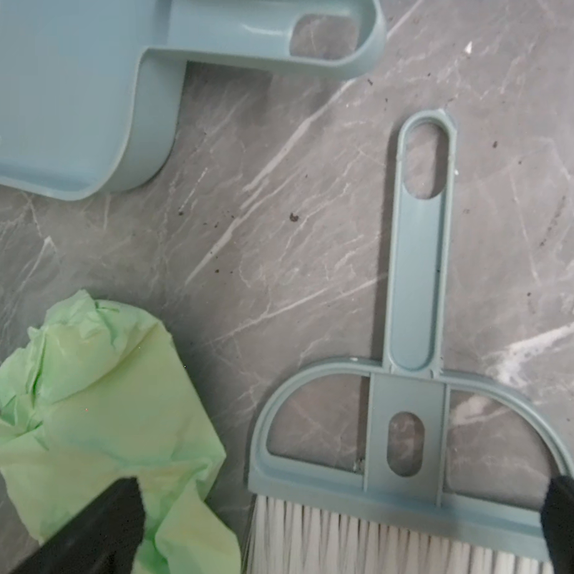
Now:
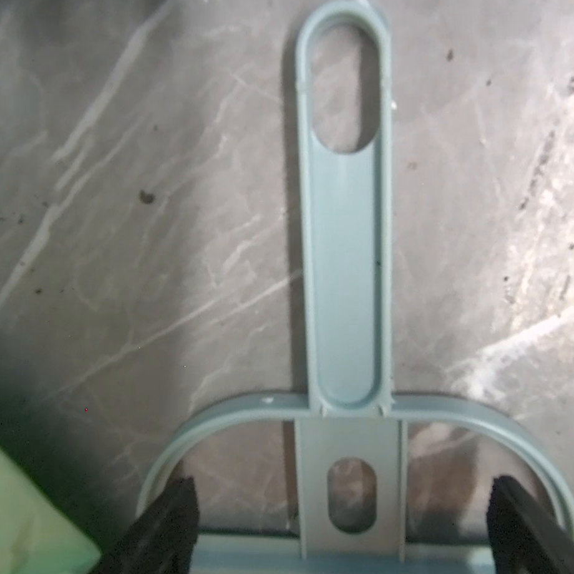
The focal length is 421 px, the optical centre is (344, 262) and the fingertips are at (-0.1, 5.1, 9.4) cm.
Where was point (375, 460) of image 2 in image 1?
[424, 416]
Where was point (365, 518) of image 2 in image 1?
[413, 468]
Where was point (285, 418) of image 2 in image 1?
[364, 373]
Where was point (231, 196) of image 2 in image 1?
[346, 221]
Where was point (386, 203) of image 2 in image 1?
[446, 233]
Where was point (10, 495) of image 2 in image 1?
[183, 398]
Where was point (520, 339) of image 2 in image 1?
[539, 341]
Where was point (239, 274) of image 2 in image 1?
[344, 272]
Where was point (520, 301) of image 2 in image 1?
[539, 312]
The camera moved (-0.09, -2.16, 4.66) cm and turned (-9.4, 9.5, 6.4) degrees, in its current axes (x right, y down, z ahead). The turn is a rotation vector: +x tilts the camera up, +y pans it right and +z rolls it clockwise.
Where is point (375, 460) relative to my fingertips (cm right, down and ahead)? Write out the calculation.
Match in image 1: (424, 416)
Lens distortion: small
With the camera's turn undone = (424, 416) rotated by (9.4, -9.5, -6.4) degrees = (363, 334)
Parallax in y = 334 - 460 = -126 px
Pixels from centre = 334 - 262 = 72 px
Depth = (focal length × move down - pixels from centre × move ahead) / parallax = (421 × (-2.16) - 72 × 4.66) / (-126) = (-909.36 - 335.52) / (-126) = -1244.88 / (-126) = 9.9 cm
Right of the camera ≈ 0.7 cm
Down from the camera ≈ 4.3 cm
Offset = (right, down, depth) - fingertips = (0.7, 4.3, 9.9) - (-0.1, 5.1, 9.4) = (0.8, -0.8, 0.5) cm
Between the fingers? maybe
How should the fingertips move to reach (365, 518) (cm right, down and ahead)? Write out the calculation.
Match in image 1: (413, 468)
Lens distortion: small
With the camera's turn undone = (413, 468) rotated by (9.4, -9.5, -6.4) degrees = (358, 381)
Parallax in y = 381 - 518 = -137 px
Pixels from centre = 381 - 262 = 119 px
Depth = (focal length × move down - pixels from centre × move ahead) / parallax = (421 × (-2.16) - 119 × 4.66) / (-137) = (-909.36 - 554.54) / (-137) = -1463.9 / (-137) = 10.7 cm
Right of the camera ≈ 0.5 cm
Down from the camera ≈ 6.1 cm
Offset = (right, down, depth) - fingertips = (0.5, 6.1, 10.7) - (-0.1, 5.1, 9.4) = (0.6, 1.0, 1.3) cm
Between the fingers? maybe
